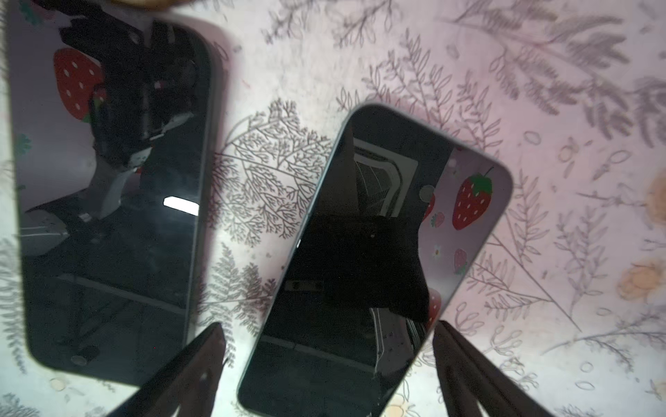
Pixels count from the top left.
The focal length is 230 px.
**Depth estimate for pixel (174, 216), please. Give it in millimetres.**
~95 millimetres.

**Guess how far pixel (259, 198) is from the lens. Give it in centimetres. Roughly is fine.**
~10 centimetres.

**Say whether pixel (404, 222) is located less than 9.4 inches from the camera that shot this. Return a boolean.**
True

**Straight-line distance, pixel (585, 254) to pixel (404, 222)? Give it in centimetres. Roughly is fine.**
~9 centimetres.

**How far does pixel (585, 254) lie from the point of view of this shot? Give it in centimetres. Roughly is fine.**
~11 centimetres.

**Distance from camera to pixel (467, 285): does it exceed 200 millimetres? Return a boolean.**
False

